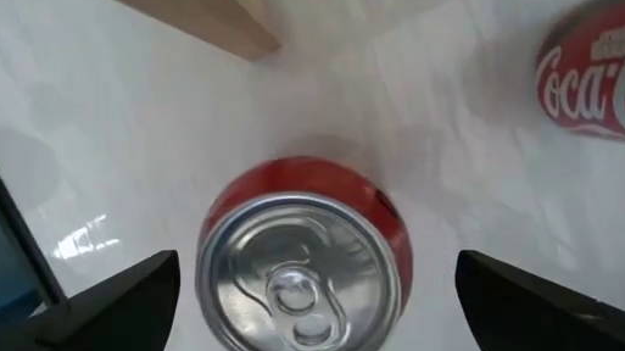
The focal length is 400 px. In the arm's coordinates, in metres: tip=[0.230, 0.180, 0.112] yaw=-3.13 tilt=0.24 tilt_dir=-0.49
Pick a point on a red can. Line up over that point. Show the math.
Red can: at (306, 283)
Spot straight below the gripper: (324, 269)
Offset right in the picture ≈ -0.002 m
Offset up in the picture ≈ 0.003 m
Picture right, in the arm's axes = (cos(yaw), sin(yaw)) = (cos(-3.13), sin(-3.13)) = (-1.000, -0.012)
Picture up, in the arm's axes = (-sin(yaw), cos(yaw)) = (0.012, -1.000)
Move = offset right × picture right + offset up × picture up = -0.002 × (-1.000, -0.012) + 0.003 × (0.012, -1.000) = (0.002, -0.003) m
Target = tip + move = (0.230, 0.180) + (0.002, -0.003) = (0.232, 0.177) m
Length of the move = √(0.002² + (-0.003)²) = 0.004 m
Lined up already (within 0.02 m)? 0.004 < 0.02, so yes
